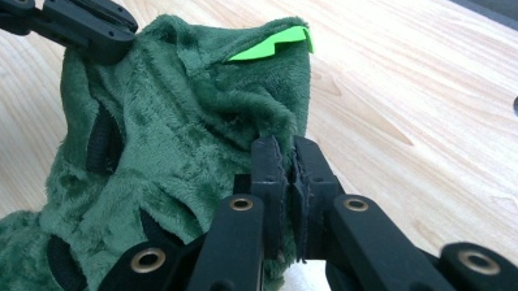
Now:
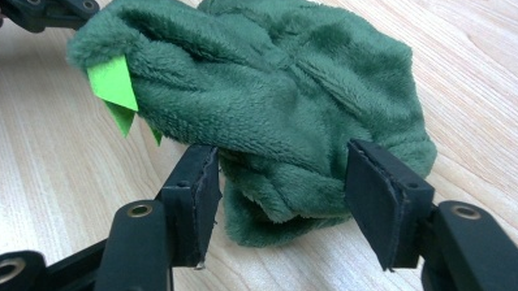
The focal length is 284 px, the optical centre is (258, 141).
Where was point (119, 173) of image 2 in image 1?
out of view
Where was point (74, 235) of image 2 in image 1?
out of view
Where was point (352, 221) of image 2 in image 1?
out of view
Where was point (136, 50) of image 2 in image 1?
moved
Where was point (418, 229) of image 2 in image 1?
on the gripper
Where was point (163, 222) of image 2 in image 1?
on the gripper
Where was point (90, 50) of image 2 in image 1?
moved
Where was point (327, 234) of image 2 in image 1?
out of view
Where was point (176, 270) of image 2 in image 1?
out of view
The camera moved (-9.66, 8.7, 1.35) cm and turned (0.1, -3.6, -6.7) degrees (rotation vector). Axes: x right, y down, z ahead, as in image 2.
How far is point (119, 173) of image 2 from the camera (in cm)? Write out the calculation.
In image 1: out of view, so can't triangulate
Estimated depth ≈ 16.6 cm
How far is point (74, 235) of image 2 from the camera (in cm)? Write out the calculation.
In image 1: out of view, so can't triangulate
Estimated depth ≈ 14.8 cm
